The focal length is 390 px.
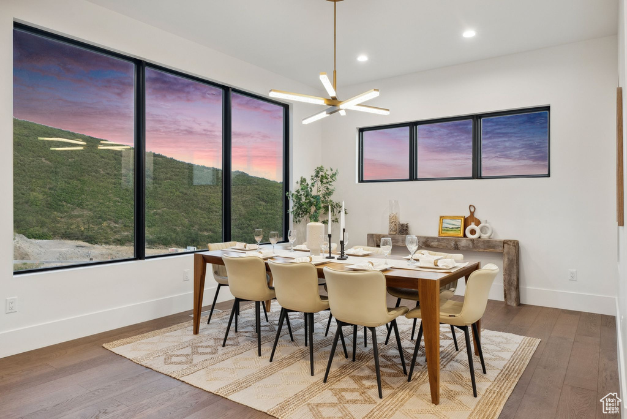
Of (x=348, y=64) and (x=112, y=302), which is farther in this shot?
(x=348, y=64)

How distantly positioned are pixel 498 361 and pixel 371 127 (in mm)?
3974

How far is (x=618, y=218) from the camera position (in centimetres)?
290

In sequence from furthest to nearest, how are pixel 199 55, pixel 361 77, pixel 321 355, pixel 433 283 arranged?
pixel 361 77 → pixel 199 55 → pixel 321 355 → pixel 433 283

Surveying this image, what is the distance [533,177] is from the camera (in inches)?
186

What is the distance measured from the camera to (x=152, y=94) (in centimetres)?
425

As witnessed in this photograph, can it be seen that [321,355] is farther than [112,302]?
No

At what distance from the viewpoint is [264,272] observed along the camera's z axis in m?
3.05

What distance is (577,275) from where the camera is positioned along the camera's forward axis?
14.6ft

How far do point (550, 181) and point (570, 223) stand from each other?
0.52 metres

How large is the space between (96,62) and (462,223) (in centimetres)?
450

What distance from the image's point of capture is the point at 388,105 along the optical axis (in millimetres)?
5789

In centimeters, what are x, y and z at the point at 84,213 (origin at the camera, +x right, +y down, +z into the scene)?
(-212, 4, 366)

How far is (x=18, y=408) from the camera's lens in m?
2.24

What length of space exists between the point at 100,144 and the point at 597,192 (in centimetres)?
519

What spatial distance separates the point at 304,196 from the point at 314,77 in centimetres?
176

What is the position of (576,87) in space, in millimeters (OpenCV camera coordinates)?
(2960, -1368, 4445)

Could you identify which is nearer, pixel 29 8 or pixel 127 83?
pixel 29 8

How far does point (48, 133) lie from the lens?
11.2ft

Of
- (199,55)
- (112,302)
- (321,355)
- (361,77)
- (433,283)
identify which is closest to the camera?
(433,283)

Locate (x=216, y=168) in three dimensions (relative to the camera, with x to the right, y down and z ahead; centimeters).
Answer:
(-122, -51, 496)

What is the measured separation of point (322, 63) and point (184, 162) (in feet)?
7.19

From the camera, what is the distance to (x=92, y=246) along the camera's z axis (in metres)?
3.71
